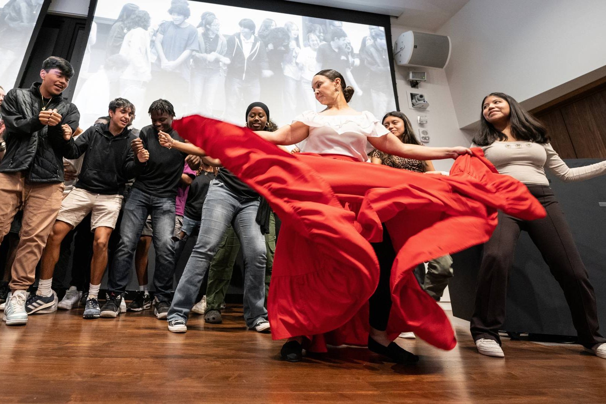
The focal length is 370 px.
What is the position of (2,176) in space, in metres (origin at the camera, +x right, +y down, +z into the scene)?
(-1.76, -0.15, 2.17)

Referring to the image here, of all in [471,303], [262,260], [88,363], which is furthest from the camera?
[471,303]

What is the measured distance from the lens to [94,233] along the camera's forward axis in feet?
9.45

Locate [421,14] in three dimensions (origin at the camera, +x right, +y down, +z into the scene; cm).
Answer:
(170, -271, 534)

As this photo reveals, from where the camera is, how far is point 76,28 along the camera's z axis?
449cm

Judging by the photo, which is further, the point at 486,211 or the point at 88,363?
the point at 486,211

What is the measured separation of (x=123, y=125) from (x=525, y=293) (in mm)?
2946

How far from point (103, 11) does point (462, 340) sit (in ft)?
16.1

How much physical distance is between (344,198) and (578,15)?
13.3 ft

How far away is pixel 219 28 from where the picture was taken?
15.0ft

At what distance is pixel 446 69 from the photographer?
5598 mm

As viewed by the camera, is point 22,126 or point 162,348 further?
point 22,126

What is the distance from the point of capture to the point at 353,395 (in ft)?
3.37

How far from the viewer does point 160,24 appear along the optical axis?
437 cm

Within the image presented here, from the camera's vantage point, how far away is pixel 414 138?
8.52 ft

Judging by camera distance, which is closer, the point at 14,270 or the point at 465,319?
the point at 14,270

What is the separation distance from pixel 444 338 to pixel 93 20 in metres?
4.80

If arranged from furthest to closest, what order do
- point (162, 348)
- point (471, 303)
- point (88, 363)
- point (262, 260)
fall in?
point (471, 303)
point (262, 260)
point (162, 348)
point (88, 363)

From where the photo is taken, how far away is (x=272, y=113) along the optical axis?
448 centimetres

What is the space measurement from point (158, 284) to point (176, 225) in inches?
28.9

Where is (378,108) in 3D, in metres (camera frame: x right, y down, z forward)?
(0.98, -1.23, 4.86)

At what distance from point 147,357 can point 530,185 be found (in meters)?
2.06

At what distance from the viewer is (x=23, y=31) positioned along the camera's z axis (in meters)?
4.00
